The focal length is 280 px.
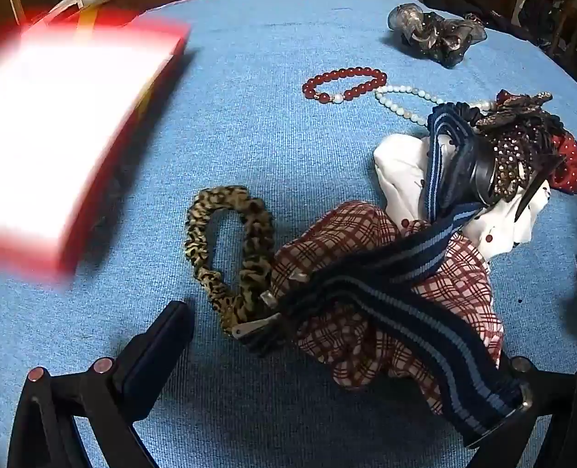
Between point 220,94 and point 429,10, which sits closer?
point 220,94

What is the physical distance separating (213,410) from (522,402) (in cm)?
10.6

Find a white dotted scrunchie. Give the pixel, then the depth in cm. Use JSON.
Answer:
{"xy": [407, 173], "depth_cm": 11.1}

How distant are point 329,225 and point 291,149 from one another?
75 mm

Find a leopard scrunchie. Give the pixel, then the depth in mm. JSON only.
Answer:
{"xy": [229, 246], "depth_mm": 132}

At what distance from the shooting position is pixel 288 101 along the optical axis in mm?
188

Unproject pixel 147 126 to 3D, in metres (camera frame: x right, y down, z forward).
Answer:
(-0.110, -0.080, 0.187)

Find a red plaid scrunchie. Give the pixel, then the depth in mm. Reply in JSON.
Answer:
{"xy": [352, 329], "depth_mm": 88}

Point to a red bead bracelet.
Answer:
(343, 83)

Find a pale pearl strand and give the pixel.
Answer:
[403,101]

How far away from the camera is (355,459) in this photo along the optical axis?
81 millimetres

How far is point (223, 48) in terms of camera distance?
253 millimetres

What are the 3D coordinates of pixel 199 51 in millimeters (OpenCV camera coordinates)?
(-104, -199, 255)

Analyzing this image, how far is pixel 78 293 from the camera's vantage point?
12.3 cm

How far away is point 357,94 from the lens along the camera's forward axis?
185mm

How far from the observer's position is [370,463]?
0.260 ft

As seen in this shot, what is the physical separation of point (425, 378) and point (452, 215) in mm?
58

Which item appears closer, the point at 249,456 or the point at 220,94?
the point at 249,456

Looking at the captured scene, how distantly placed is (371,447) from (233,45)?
0.347 m

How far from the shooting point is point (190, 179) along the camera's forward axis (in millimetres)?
155

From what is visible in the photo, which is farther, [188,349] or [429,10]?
[429,10]

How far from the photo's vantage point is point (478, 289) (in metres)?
0.083

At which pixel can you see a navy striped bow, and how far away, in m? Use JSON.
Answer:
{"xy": [389, 283], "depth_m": 0.076}
